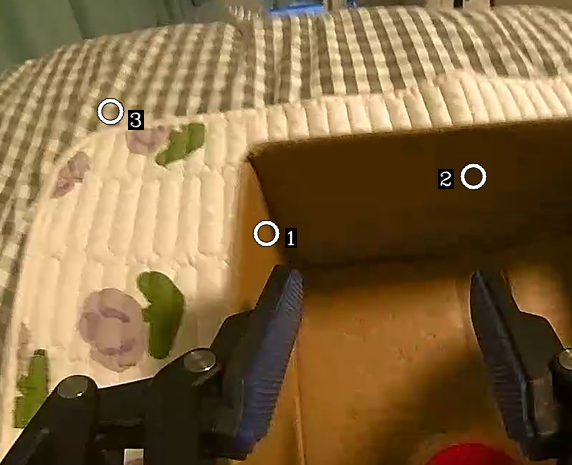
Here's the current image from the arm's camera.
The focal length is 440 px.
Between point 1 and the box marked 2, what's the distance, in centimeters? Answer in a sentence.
They're about 8.7 cm apart.

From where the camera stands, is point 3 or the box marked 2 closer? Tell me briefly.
The box marked 2, I think.

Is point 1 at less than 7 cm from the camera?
nope

